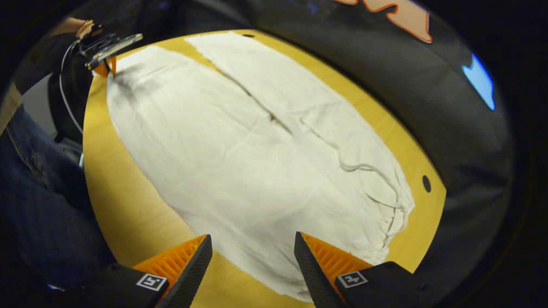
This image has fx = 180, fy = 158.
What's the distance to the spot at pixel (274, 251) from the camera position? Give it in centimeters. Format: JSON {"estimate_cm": 17}
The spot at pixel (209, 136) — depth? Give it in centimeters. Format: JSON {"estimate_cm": 24}
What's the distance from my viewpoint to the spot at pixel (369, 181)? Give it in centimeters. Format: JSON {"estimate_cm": 26}
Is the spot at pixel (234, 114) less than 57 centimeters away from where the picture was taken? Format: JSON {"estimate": true}
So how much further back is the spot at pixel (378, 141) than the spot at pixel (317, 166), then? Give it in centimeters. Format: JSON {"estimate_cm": 8}
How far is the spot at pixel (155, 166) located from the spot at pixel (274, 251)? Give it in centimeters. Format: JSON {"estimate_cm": 20}
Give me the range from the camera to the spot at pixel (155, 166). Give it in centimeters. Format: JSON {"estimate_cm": 19}
